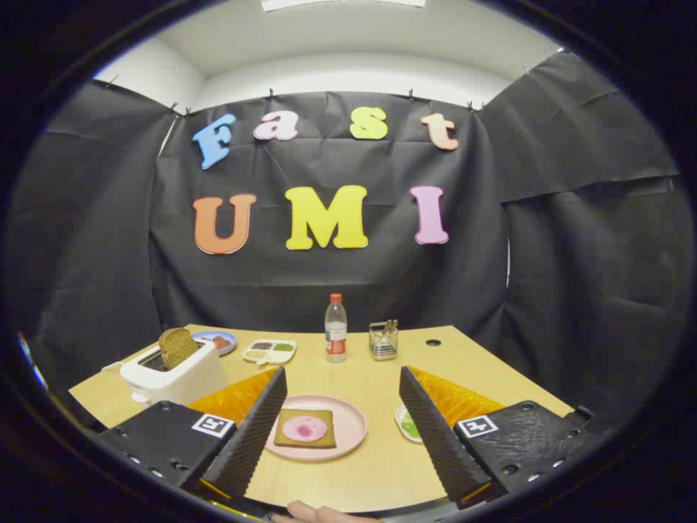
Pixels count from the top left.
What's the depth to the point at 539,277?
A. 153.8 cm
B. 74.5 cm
B
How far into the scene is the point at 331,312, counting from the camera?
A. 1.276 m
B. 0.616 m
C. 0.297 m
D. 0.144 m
B
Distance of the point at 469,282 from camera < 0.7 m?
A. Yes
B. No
B
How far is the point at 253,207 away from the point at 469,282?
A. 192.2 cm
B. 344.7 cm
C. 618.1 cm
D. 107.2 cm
D
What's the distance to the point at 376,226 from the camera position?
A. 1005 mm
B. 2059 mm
A
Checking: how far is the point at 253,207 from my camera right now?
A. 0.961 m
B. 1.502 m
A
